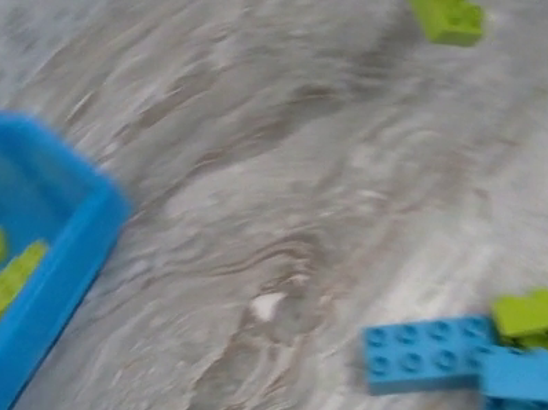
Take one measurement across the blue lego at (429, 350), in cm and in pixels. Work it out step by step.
Physical size ≈ 3.5 cm
Endpoints: (427, 321), (433, 390)
Apparent size = √((433 - 427)² + (390 - 321)²) = 69 px
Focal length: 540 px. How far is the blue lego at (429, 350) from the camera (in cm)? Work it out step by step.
Depth = focal length × physical size / apparent size = 540 × 3.5 / 69 = 27.4 cm
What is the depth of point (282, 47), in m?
0.49
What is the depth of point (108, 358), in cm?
35.6
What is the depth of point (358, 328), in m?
0.31
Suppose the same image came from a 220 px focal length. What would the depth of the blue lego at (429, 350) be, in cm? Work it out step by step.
Depth = focal length × physical size / apparent size = 220 × 3.5 / 69 = 11.2 cm
